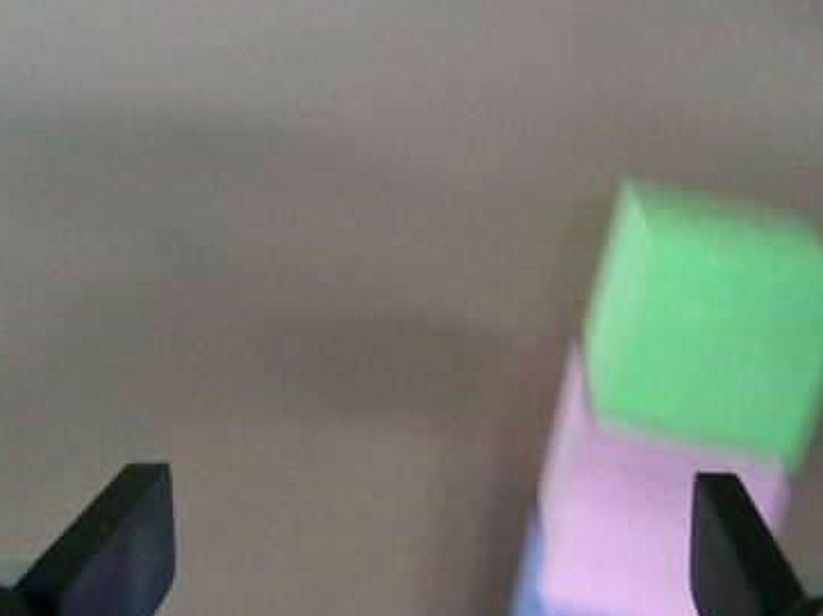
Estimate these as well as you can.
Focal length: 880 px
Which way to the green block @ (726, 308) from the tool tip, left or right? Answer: right
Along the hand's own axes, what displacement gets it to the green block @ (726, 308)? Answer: right 7.5 centimeters, up 2.1 centimeters, forward 7.8 centimeters
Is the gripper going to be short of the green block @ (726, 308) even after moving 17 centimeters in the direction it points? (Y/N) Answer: N
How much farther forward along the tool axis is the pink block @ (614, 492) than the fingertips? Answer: 8.8 centimeters
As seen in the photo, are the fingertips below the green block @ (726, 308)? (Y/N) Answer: Y
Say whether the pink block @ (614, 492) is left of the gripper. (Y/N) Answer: N
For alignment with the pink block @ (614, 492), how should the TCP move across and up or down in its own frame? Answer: right 4.7 centimeters, down 3.5 centimeters
